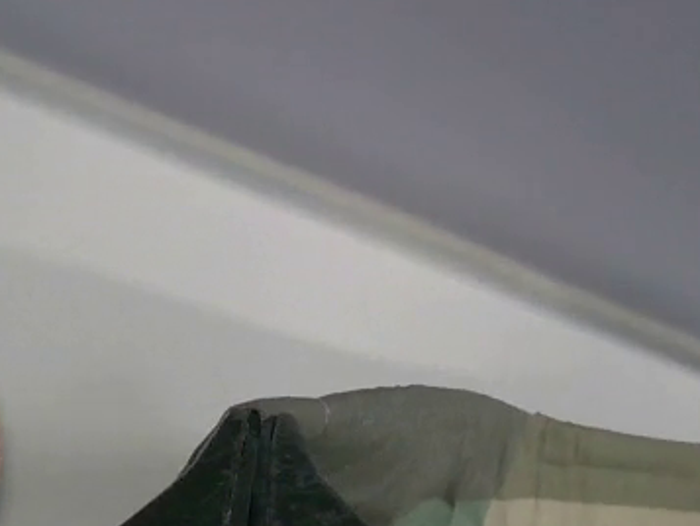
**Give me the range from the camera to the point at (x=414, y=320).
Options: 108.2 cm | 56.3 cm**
56.3 cm

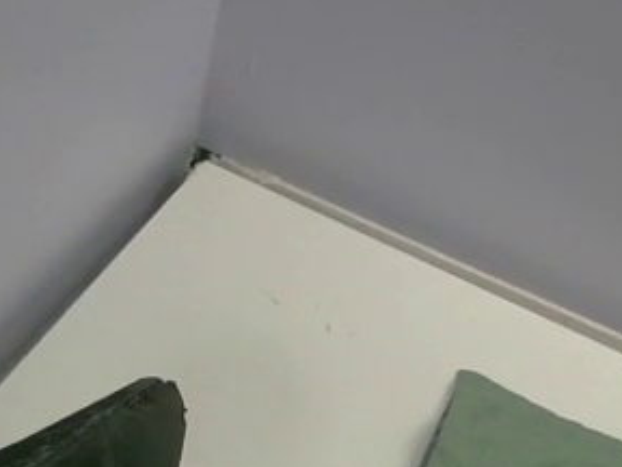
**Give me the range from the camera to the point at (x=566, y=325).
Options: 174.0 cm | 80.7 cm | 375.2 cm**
80.7 cm

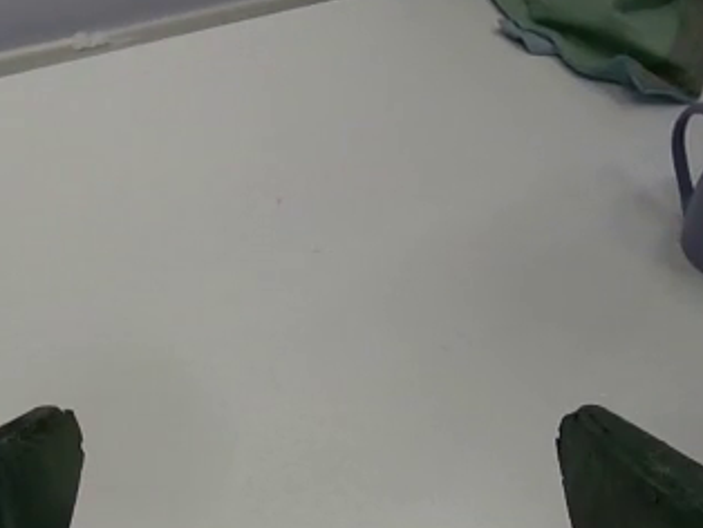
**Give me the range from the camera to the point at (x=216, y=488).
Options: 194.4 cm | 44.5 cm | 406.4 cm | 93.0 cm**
44.5 cm

